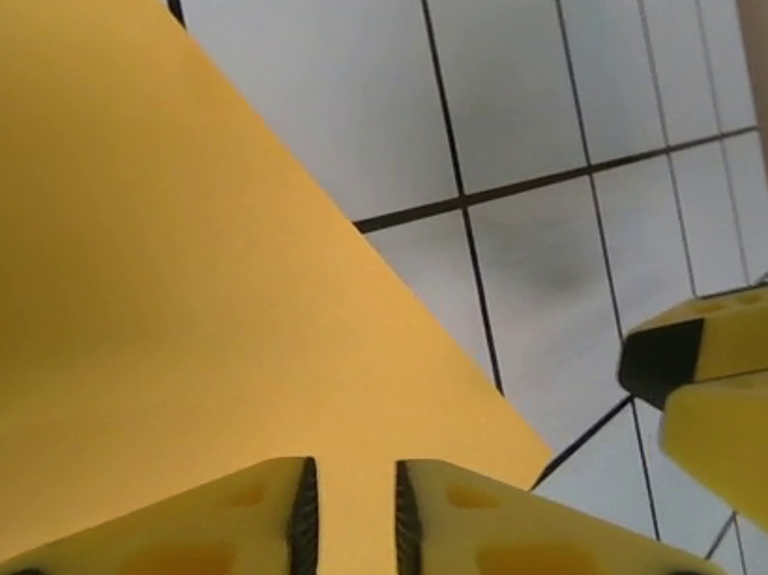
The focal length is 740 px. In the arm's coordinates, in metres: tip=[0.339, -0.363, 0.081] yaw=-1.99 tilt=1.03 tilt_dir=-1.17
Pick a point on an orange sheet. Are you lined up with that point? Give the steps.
Orange sheet: pixel (60, 294)
Spot straight below the gripper: (77, 458)
Error right in the picture: about -0.006 m
Error up in the picture: about 0.030 m
Picture right, in the arm's axes = (cos(yaw), sin(yaw)) = (cos(-1.99), sin(-1.99)) = (-0.407, -0.913)
Picture up, in the arm's axes = (-sin(yaw), cos(yaw)) = (0.913, -0.407)
Move = error right * picture right + error up * picture up = -0.006 * (-0.407, -0.913) + 0.030 * (0.913, -0.407) = (0.030, -0.007) m
Goal = tip + move = (0.339, -0.363) + (0.030, -0.007) = (0.369, -0.370) m
Distance to move = sqrt(0.030^2 + (-0.007)^2) = 0.031 m
Lined up (within 0.02 m)? 0.031 >= 0.02, so no
